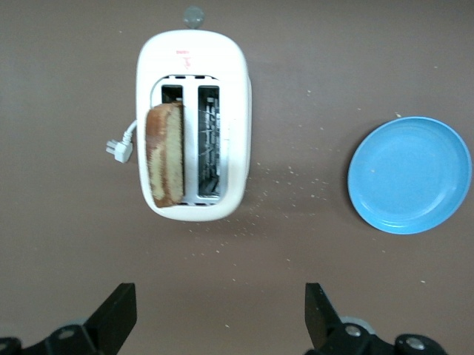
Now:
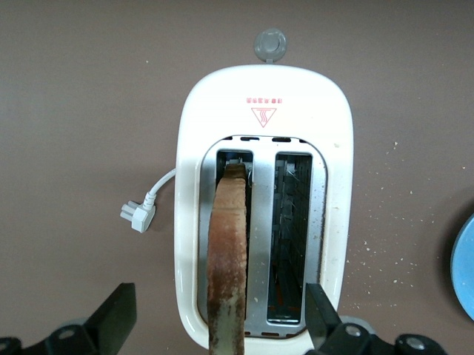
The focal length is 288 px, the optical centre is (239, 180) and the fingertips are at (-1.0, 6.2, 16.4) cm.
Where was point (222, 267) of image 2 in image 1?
[151, 133]
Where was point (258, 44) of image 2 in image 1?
[185, 16]
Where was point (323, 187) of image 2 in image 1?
[226, 107]
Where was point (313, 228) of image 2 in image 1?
[223, 134]
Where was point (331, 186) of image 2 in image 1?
[231, 105]
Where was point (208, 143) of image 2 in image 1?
[154, 80]
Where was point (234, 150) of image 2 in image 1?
[172, 85]
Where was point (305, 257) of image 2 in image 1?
[219, 153]
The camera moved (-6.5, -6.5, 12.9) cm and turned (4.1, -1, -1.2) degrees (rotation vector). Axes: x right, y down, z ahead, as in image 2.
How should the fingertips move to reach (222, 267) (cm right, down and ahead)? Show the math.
Same point in image 1: (151, 133)
Lens distortion: small
Without the rotation = (151, 133) rotated by (-4.1, 1, 1.2) degrees = (158, 152)
Parallax in y = 152 - 267 = -115 px
Pixels from centre = 152 - 180 = -28 px
Depth = (focal length * move down - pixels from centre * move ahead) / parallax = (288 * (-6.5) - (-28) * 12.9) / (-115) = (-1872 - (-361.2)) / (-115) = -1510.8 / (-115) = 13.1 cm
Right of the camera = (x - centre x) * depth / focal length = (222 - 239) * 13.1 / 288 = -0.8 cm
Down from the camera = (y - centre y) * depth / focal length = (267 - 180) * 13.1 / 288 = 4.0 cm
From the fingertips = (right, down, depth) - fingertips = (-0.8, 4.0, 13.1) - (-1.0, 6.2, 16.4) = (0.2, -2.2, -3.3) cm
Would closing now pinch that exact spot? no
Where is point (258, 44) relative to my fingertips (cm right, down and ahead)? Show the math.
Same point in image 1: (185, 16)
Lens distortion: small
Without the rotation = (185, 16) rotated by (-4.1, 1, 1.2) degrees = (195, 42)
Parallax in x = 195 - 258 = -63 px
Pixels from centre = 195 - 239 = -44 px
Depth = (focal length * move right - pixels from centre * move ahead) / parallax = (288 * (-6.5) - (-44) * 12.9) / (-63) = (-1872 - (-567.6)) / (-63) = -1304.4 / (-63) = 20.7 cm
Right of the camera ~ 1.4 cm
Down from the camera ~ -9.9 cm
From the fingertips = (right, down, depth) - fingertips = (1.4, -9.9, 20.7) - (-1.0, 6.2, 16.4) = (2.4, -16.1, 4.3) cm
Would closing now pinch that exact spot? no
